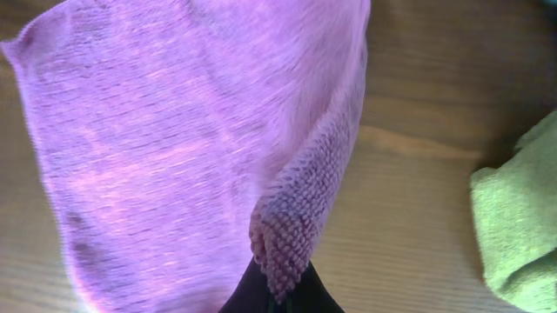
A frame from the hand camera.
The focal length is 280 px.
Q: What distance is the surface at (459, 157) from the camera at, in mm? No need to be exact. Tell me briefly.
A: Depth: 237mm.
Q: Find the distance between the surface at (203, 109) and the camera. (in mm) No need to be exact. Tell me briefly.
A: 220mm or so.
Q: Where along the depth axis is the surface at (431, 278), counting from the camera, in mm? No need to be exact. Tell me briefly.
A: Somewhere near 245mm.
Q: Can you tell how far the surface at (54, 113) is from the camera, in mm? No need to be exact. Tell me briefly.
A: Depth: 222mm.
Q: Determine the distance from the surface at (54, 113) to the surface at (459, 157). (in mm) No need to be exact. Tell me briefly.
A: Estimated: 334mm.
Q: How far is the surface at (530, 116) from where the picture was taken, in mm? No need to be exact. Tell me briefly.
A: Roughly 236mm from the viewpoint.
